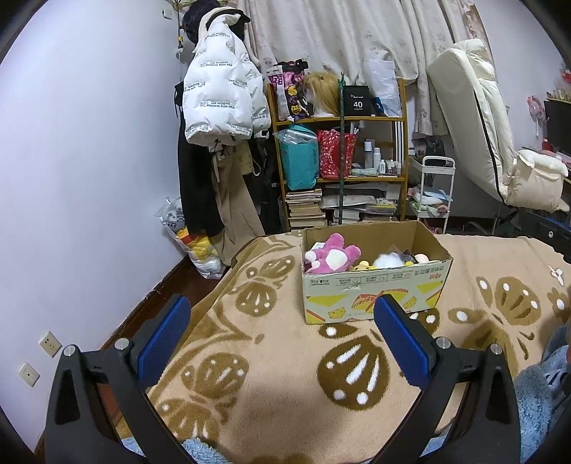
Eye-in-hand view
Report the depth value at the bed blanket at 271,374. 27.4 cm
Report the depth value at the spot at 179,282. 118.8 cm
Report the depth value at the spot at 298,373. 26.9 cm
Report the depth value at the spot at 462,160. 85.6 cm
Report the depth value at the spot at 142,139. 88.2 cm
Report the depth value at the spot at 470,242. 46.3 cm
